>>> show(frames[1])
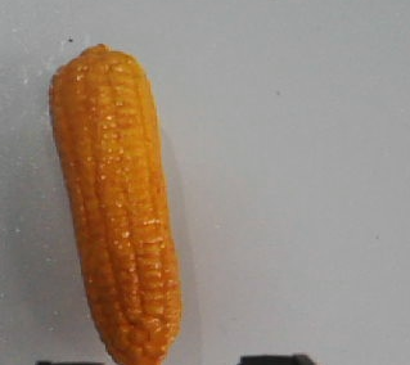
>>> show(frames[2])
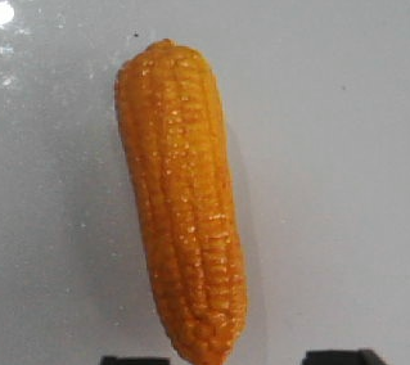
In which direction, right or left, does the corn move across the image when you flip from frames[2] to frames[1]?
left
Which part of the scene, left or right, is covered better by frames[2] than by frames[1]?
left
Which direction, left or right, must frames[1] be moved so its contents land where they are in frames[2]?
right
